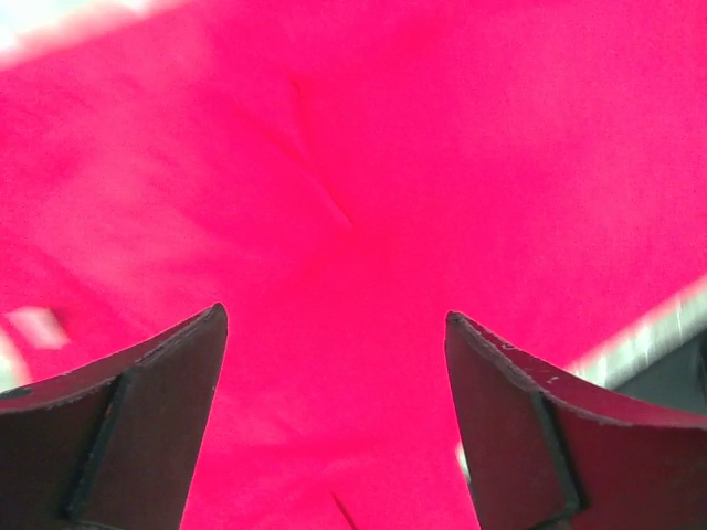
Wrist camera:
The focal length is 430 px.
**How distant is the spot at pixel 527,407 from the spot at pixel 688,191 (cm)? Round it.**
40cm.

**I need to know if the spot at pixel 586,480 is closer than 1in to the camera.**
No.

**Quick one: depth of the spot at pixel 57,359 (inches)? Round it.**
11in.

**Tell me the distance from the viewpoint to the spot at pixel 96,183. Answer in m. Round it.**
0.26m.

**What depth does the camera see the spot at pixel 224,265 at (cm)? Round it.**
29cm.

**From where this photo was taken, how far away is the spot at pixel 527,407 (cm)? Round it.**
8cm.

